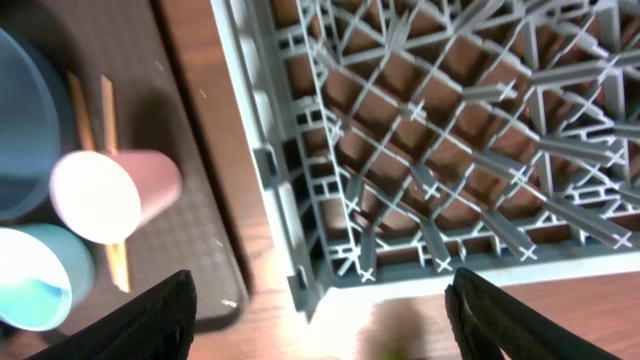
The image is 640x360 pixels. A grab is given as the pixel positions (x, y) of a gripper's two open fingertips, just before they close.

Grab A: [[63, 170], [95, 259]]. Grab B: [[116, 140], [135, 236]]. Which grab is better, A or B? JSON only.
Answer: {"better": "B", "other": "slips"}

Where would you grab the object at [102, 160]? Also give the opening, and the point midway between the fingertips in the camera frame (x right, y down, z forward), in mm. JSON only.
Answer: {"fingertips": [[101, 142], [142, 235]], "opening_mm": 90, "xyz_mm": [-176, 10, 292]}

